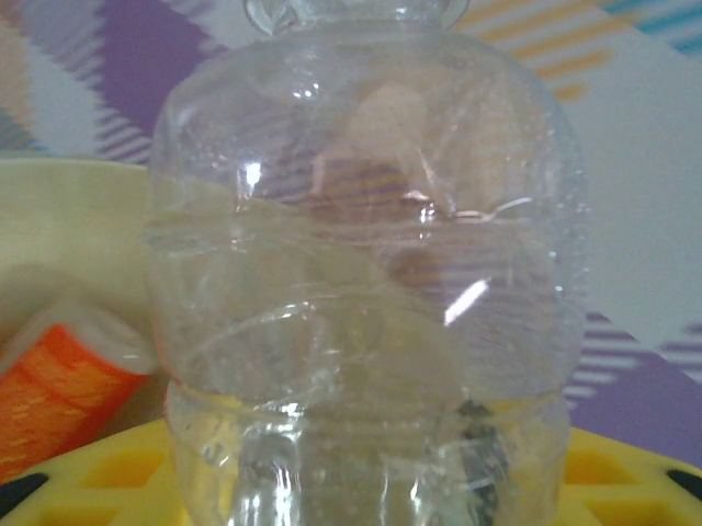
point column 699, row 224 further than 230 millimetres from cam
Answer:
no
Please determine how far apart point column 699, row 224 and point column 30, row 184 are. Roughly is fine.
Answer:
Looks like 25 centimetres.
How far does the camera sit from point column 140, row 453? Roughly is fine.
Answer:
7 centimetres, roughly.
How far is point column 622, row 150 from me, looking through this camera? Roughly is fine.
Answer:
The depth is 15 centimetres.
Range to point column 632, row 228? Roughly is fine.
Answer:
About 16 centimetres.
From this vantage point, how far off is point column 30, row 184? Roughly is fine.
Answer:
Roughly 17 centimetres.
